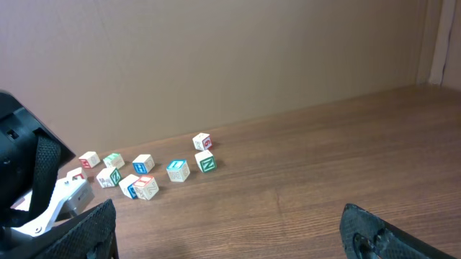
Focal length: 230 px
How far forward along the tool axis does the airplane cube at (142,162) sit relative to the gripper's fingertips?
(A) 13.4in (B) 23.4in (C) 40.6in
A

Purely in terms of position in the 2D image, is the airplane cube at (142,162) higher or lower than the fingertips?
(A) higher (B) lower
A

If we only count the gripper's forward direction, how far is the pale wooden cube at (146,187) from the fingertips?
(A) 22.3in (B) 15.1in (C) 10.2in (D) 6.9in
C

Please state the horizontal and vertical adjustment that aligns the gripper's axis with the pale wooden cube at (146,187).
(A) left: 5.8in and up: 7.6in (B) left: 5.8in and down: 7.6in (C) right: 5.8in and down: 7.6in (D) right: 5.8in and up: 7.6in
B

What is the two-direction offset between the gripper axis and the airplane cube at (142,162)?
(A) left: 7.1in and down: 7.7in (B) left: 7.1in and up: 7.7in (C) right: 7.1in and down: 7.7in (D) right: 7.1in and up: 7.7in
A

